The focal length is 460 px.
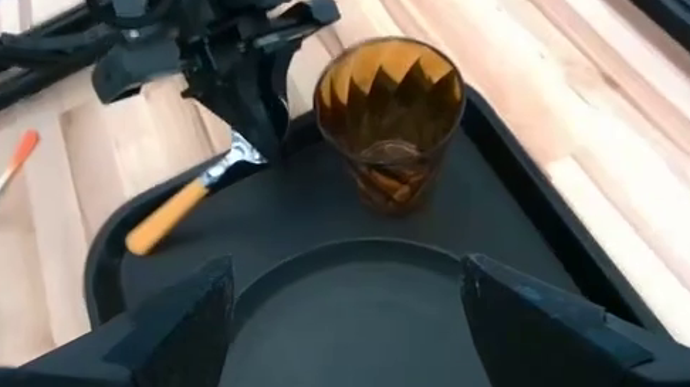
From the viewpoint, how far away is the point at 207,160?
393 millimetres

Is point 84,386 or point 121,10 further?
point 121,10

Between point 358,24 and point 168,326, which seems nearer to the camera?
point 168,326

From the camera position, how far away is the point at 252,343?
32.4 cm

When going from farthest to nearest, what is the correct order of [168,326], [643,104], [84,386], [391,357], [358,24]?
[358,24] → [643,104] → [391,357] → [168,326] → [84,386]

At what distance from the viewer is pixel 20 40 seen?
0.428 meters

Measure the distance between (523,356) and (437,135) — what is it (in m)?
0.249

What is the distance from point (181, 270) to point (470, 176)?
245 mm

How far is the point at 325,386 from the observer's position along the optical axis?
1.034ft

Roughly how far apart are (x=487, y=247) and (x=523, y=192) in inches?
1.96

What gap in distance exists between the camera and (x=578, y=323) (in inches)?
2.95

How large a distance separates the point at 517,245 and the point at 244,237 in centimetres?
21.0

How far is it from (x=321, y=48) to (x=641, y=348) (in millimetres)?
418

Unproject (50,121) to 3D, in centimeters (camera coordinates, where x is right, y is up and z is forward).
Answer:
(-30.6, 7.5, 45.6)

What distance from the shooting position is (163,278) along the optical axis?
14.48 inches

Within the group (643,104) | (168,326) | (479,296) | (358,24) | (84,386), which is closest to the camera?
(84,386)

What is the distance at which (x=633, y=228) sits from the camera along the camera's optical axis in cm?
34.4

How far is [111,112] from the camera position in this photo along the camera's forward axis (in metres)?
0.450

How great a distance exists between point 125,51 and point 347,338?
23.1cm

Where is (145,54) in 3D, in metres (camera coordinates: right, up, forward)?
(-0.106, 0.074, 0.238)

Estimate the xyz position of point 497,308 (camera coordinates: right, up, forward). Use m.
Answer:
(0.030, -0.023, 0.093)

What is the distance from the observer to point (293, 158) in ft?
1.309

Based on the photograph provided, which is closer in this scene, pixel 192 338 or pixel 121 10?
pixel 192 338
